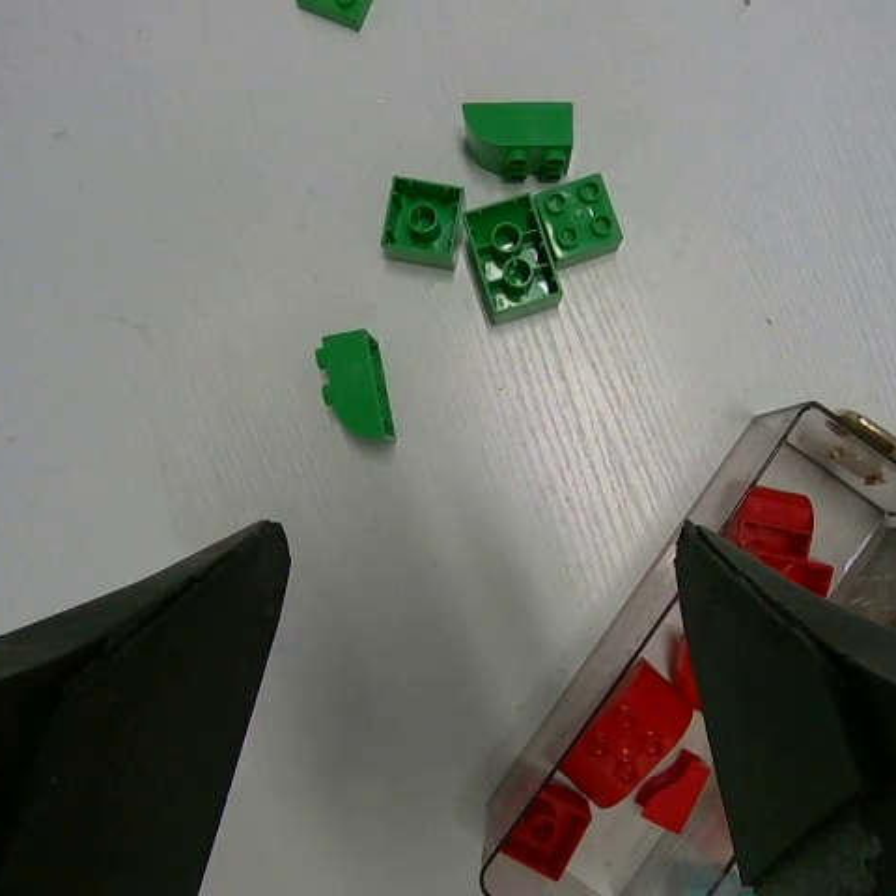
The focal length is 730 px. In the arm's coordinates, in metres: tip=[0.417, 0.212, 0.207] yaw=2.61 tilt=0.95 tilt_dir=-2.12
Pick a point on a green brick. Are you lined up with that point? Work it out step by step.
Green brick: at (575, 213)
Spot straight below the gripper: (485, 521)
Gap right in the image ≈ 0.038 m
Gap up in the image ≈ 0.136 m
Image right, in the arm's axes = (cos(yaw), sin(yaw)) = (cos(2.61), sin(2.61)) = (-0.862, 0.507)
Image up, in the arm's axes = (-sin(yaw), cos(yaw)) = (-0.507, -0.862)
Move = gap right × image right + gap up × image up = 0.038 × (-0.862, 0.507) + 0.136 × (-0.507, -0.862) = (-0.102, -0.098) m
Goal = tip + move = (0.417, 0.212) + (-0.102, -0.098) = (0.315, 0.114) m
Length of the move = √((-0.102)² + (-0.098)²) = 0.141 m
Lined up (within 0.02 m)? 0.141 ≥ 0.02, so no
